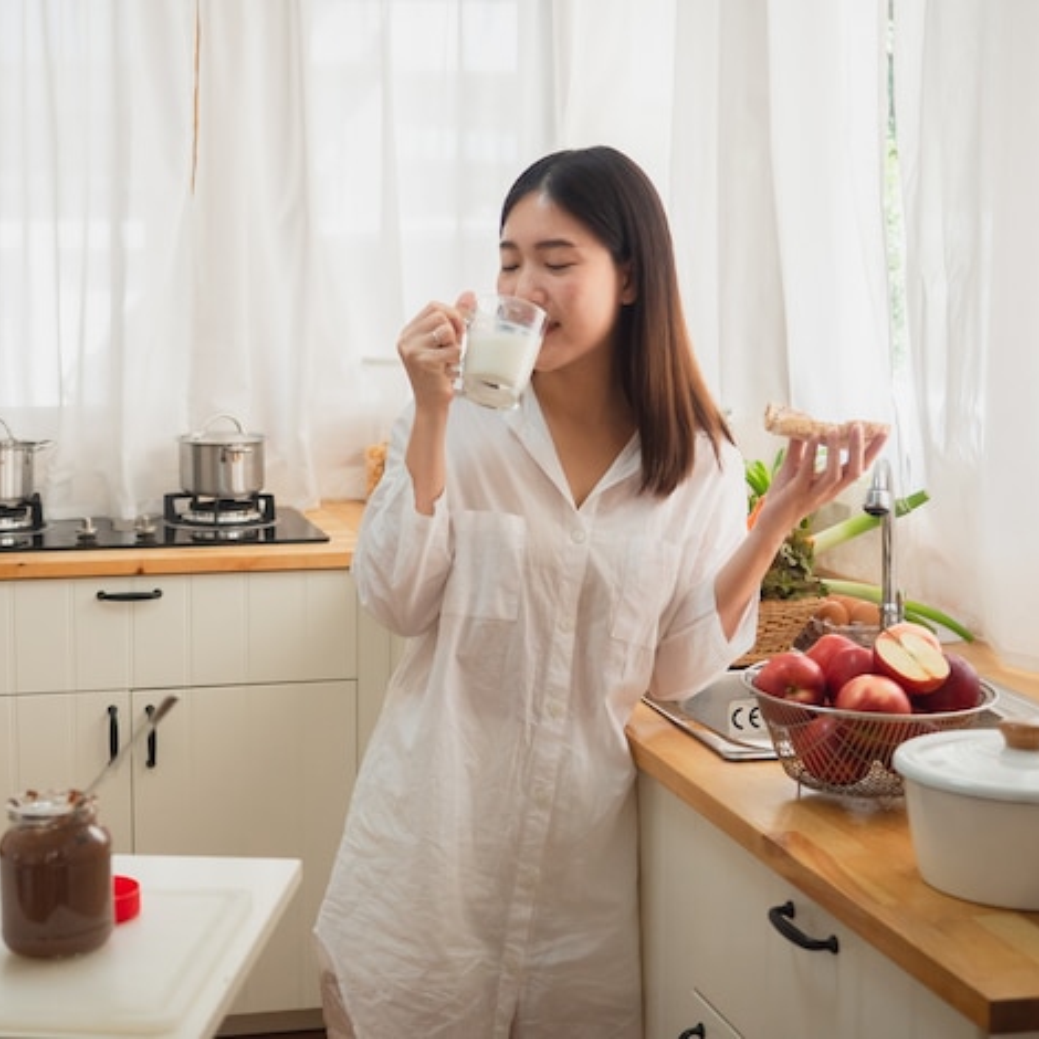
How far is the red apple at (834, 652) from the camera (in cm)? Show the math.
Edges: (806, 655), (866, 650)
Physical size: about 6.8 cm
Apparent size = sqrt((866 - 806)^2 + (655 - 650)^2) = 60 px
Focal length: about 1710 px
Depth = focal length * physical size / apparent size = 1710 * 6.8 / 60 = 193.8 cm
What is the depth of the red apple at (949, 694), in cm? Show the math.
Edges: (912, 700), (982, 700)
Physical size: about 7.6 cm
Apparent size = 982 - 912 = 70 px
Depth = focal length * physical size / apparent size = 1710 * 7.6 / 70 = 185.7 cm
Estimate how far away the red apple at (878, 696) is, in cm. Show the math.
Edges: (835, 700), (911, 705)
Physical size: about 8.2 cm
Apparent size = sqrt((911 - 835)^2 + (705 - 700)^2) = 76 px
Depth = focal length * physical size / apparent size = 1710 * 8.2 / 76 = 184.5 cm
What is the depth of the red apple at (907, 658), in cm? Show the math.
Edges: (884, 630), (941, 686)
Physical size: about 8.9 cm
Apparent size = sqrt((941 - 884)^2 + (686 - 630)^2) = 80 px
Depth = focal length * physical size / apparent size = 1710 * 8.9 / 80 = 190.2 cm
